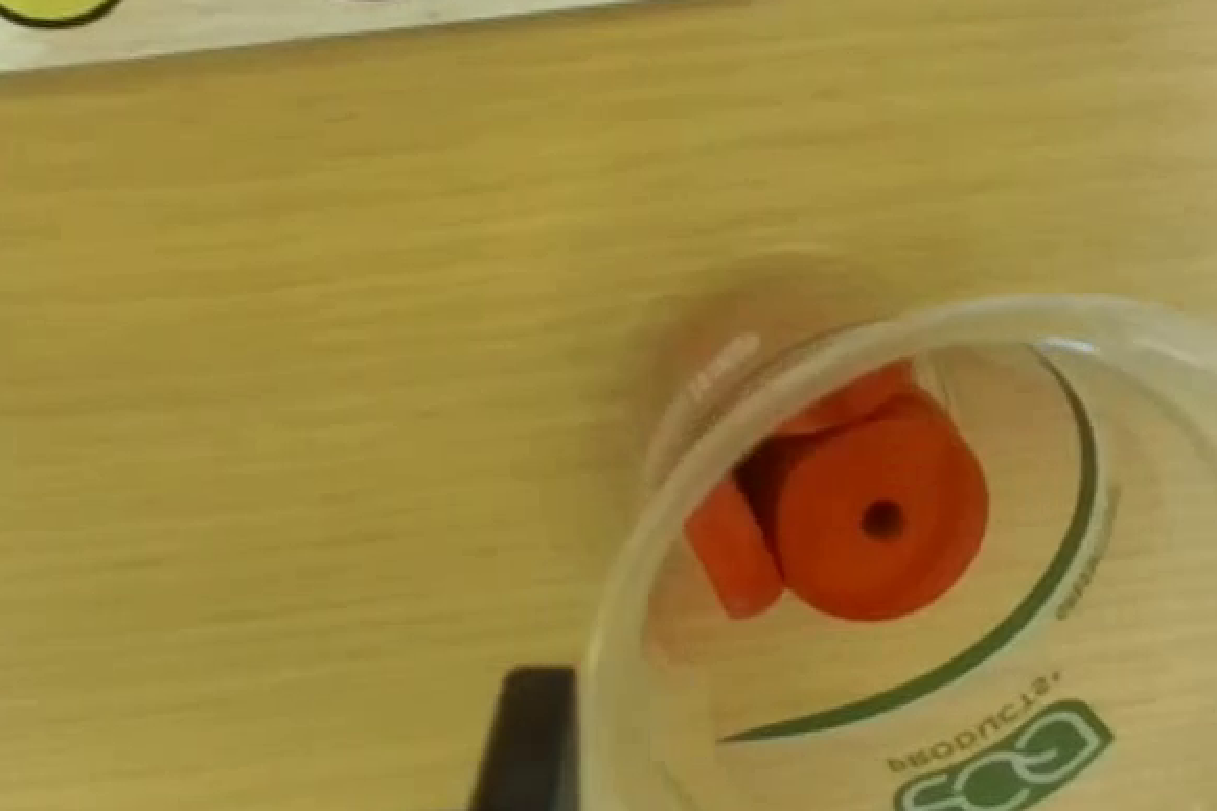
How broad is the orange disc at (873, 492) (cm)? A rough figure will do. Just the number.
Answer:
4
